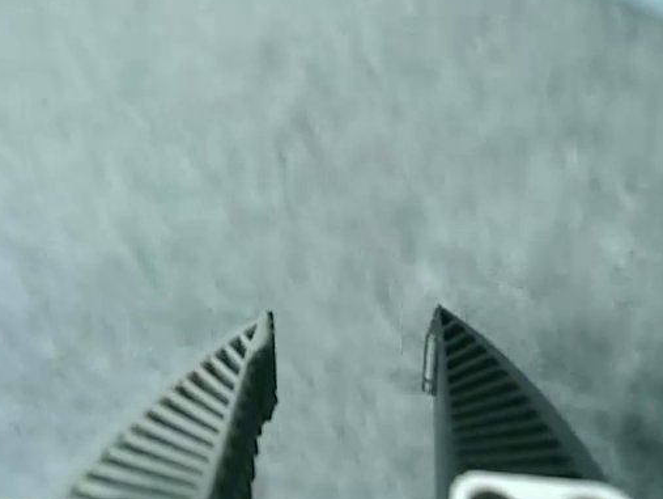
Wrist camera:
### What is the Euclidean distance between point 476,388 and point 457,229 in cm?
11.5 centimetres

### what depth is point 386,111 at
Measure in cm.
24.2 centimetres

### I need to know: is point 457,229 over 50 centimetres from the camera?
no

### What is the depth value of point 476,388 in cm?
9.9 centimetres

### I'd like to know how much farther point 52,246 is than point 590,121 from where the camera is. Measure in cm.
6.6 centimetres

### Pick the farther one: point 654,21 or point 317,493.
point 654,21

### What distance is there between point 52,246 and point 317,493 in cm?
17.0 centimetres

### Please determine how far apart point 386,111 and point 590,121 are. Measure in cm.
7.8 centimetres

